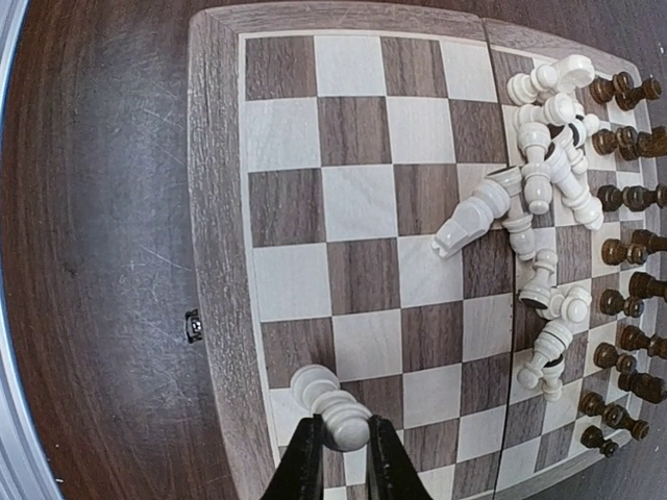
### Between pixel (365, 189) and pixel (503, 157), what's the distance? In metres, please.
0.070 m

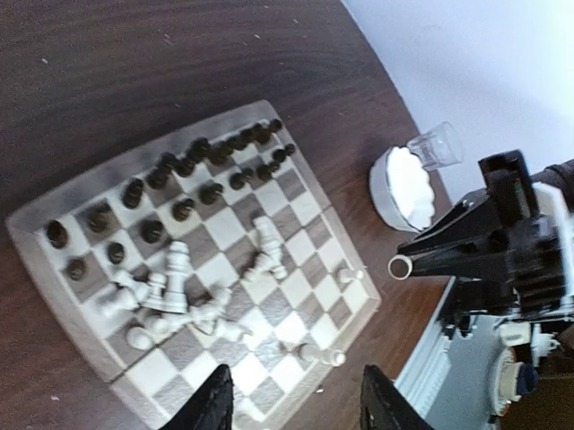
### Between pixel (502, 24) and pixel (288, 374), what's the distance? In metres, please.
0.707 m

